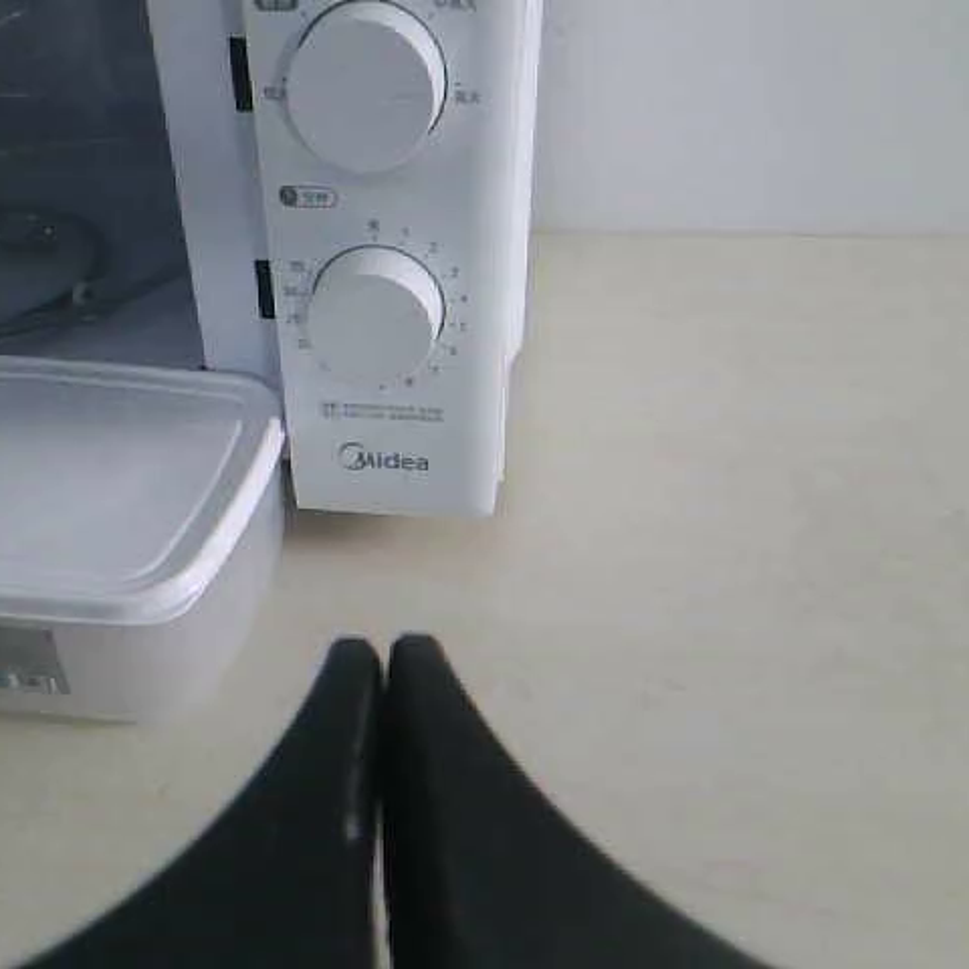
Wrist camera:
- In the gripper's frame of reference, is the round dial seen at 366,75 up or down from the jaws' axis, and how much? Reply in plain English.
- You'd move 0.071 m up.
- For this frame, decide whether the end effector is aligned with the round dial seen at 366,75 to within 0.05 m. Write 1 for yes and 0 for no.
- 0
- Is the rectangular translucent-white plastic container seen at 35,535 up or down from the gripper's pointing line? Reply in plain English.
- The gripper should go down.
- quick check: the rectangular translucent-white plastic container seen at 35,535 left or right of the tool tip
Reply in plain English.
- For the rectangular translucent-white plastic container, it's left.
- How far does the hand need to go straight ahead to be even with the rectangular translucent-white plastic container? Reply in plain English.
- Still 0.198 m.
